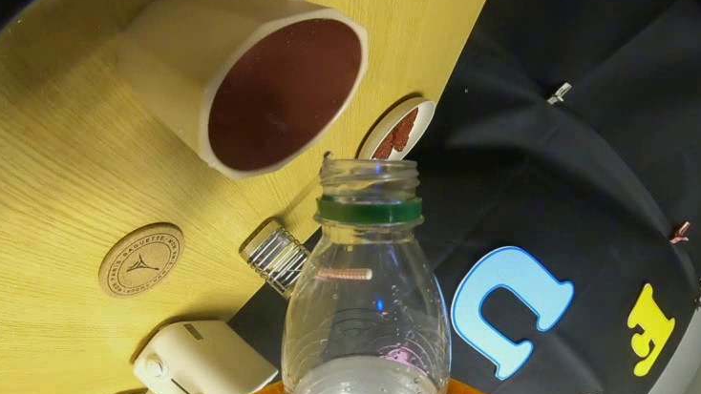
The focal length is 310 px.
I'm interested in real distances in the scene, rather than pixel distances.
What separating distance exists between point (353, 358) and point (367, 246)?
0.040 metres

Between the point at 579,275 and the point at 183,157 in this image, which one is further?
the point at 579,275

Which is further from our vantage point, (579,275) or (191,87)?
(579,275)

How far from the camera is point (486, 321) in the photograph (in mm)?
595

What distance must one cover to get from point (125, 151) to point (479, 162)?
0.774 metres

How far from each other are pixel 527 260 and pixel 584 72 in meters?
0.641

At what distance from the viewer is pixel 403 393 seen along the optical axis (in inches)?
3.12

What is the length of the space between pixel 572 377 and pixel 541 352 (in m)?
0.158

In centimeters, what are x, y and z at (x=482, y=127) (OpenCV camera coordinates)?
(36.5, -24.0, 81.6)

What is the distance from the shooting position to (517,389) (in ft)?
1.721

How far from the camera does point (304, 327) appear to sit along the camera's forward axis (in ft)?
0.300

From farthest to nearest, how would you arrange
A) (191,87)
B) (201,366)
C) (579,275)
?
(579,275) > (201,366) > (191,87)

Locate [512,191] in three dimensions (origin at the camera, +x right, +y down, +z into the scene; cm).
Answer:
(41.3, -3.2, 73.4)

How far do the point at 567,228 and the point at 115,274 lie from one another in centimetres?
92.0

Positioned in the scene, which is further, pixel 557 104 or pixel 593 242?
pixel 557 104

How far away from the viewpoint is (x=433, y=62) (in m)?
0.508

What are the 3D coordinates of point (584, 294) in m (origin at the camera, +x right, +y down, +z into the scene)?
(0.619, 0.263, 0.617)

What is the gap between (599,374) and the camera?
20.53 inches

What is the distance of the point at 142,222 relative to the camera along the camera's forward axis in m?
0.210

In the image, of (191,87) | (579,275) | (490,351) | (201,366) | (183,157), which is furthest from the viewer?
(579,275)

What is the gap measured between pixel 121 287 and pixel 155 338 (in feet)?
0.411

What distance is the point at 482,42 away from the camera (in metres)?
0.803

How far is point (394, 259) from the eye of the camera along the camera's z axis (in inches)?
3.65
